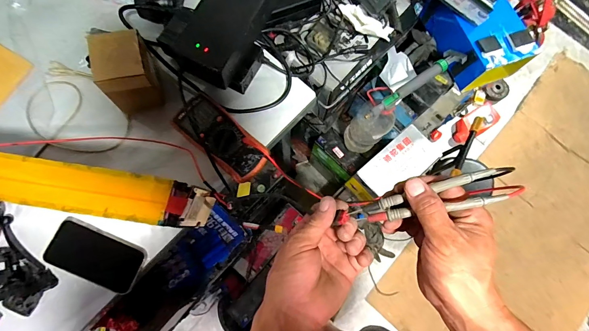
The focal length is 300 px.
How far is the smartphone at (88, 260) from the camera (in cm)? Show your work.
Edges: (52, 237), (137, 275)
True span across the view ≈ 16.3 cm
Span in pixels = √((137 − 52)² + (275 − 237)²) = 93 px
Depth = focal length × true span ÷ span in pixels = 300 × 16.3 ÷ 93 = 52.6 cm
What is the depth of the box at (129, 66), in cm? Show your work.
Edges: (110, 31), (134, 113)
True span across the view ≈ 15.4 cm
Span in pixels = √((134 − 110)² + (113 − 31)²) = 85 px
Depth = focal length × true span ÷ span in pixels = 300 × 15.4 ÷ 85 = 54.4 cm
